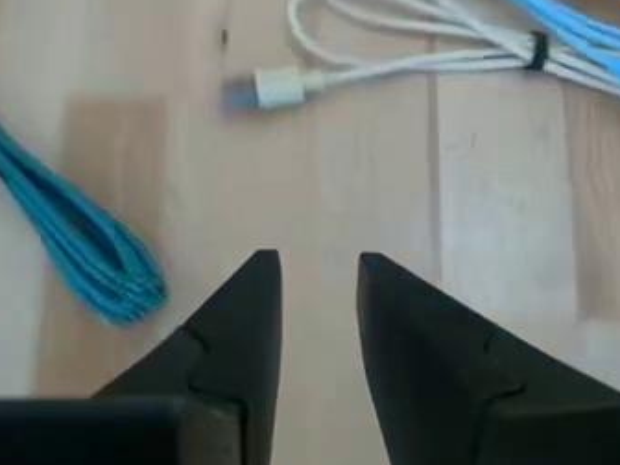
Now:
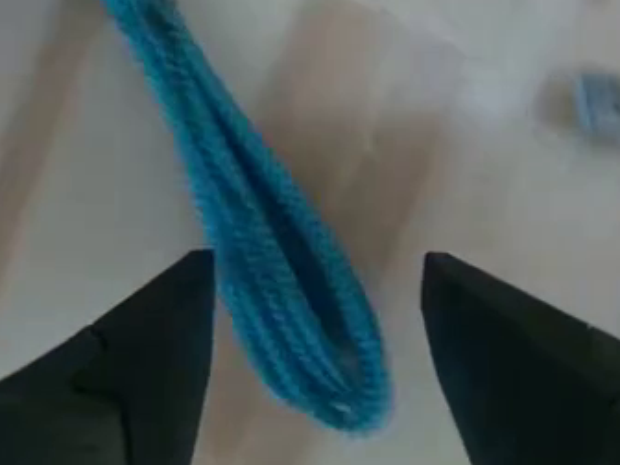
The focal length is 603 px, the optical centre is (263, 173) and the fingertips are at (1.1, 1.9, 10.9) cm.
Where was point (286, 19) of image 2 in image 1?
[61, 113]
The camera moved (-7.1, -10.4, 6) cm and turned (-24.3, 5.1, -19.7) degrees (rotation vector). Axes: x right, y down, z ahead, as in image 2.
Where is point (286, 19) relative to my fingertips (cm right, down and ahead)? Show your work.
In image 1: (61, 113)
Lens distortion: small
With the camera's turn undone = (61, 113) rotated by (24.3, -5.1, 19.7) degrees = (47, -274)
Parallax in y = -274 - 19 = -293 px
Pixels from centre = -274 - 173 = -447 px
Depth = (focal length * move down - pixels from centre * move ahead) / parallax = (603 * (-10.4) - (-447) * 6) / (-293) = (-6271.2 - (-2682)) / (-293) = -3589.2 / (-293) = 12.2 cm
Right of the camera = (x - centre x) * depth / focal length = (286 - 263) * 12.2 / 603 = 0.5 cm
Down from the camera = (y - centre y) * depth / focal length = (19 - 173) * 12.2 / 603 = -3.1 cm
From the fingertips = (right, down, depth) - fingertips = (0.5, -3.1, 12.2) - (1.1, 1.9, 10.9) = (-0.6, -5.0, 1.3) cm
Between the fingers? no
